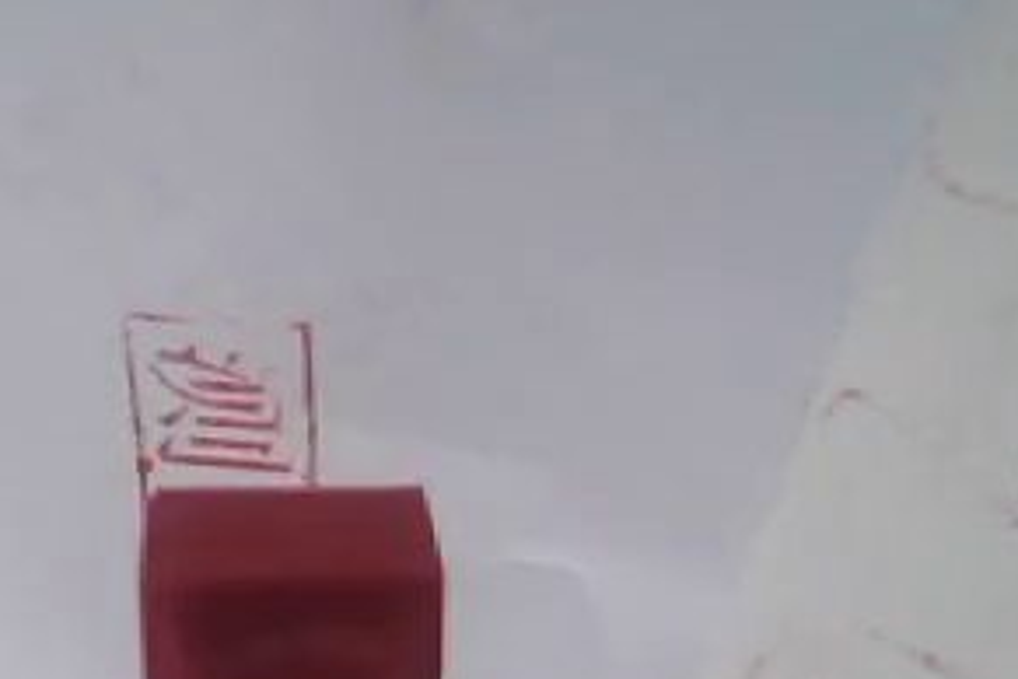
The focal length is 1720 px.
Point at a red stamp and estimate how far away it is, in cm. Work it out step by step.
Position in the image: (222, 390)
Opposite edges: (133, 404), (314, 394)
Apparent size = √((314 − 133)² + (404 − 394)²) = 181 px
Physical size ≈ 2.0 cm
Distance = focal length × physical size ÷ apparent size = 1720 × 2.0 ÷ 181 = 19.0 cm
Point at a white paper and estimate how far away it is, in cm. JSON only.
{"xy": [495, 50], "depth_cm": 15.0}
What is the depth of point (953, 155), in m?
0.144
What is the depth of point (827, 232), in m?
0.150
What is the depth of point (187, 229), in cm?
16.7
